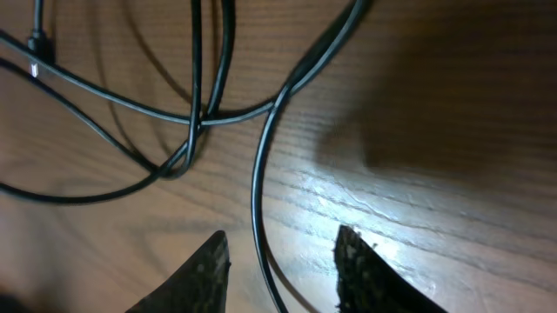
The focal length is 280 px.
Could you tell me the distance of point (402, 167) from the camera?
4.54 inches

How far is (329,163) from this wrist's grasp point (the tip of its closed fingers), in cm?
5.2

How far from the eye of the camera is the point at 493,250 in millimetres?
107

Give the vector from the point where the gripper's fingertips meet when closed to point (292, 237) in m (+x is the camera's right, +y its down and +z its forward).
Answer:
(0.009, 0.008, 0.052)

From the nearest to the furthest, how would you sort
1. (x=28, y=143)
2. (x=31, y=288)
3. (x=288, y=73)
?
1. (x=288, y=73)
2. (x=28, y=143)
3. (x=31, y=288)

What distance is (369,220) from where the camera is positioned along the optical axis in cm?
12.7

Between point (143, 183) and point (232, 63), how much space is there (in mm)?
104

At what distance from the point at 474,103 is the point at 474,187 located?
3.2 cm

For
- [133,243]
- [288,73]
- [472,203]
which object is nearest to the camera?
[472,203]

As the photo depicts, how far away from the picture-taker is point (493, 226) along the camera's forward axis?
0.347 feet

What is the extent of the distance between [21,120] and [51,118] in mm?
49

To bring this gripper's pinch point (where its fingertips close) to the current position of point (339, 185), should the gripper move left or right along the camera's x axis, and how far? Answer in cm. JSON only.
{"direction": "right", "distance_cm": 2.9}

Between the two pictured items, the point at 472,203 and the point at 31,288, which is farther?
the point at 31,288

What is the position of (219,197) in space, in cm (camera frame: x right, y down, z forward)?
(-3.2, 2.4, 16.3)

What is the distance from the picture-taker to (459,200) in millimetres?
109

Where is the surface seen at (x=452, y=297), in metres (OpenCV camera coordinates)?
(0.074, 0.060, 0.118)

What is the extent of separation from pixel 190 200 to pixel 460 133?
144 millimetres

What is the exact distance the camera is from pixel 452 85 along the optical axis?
0.334 ft

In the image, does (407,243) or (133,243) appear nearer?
(407,243)

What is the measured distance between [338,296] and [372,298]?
3.56 inches

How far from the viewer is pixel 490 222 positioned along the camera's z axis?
0.106 meters

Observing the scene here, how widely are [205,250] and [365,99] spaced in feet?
0.274

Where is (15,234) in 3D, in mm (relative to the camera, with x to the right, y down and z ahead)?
(-283, 86, 304)

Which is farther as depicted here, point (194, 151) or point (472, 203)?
point (194, 151)

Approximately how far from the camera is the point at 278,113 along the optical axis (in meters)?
0.132

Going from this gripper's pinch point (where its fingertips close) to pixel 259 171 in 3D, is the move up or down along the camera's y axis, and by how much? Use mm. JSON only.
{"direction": "up", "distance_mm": 27}

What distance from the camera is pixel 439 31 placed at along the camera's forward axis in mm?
100
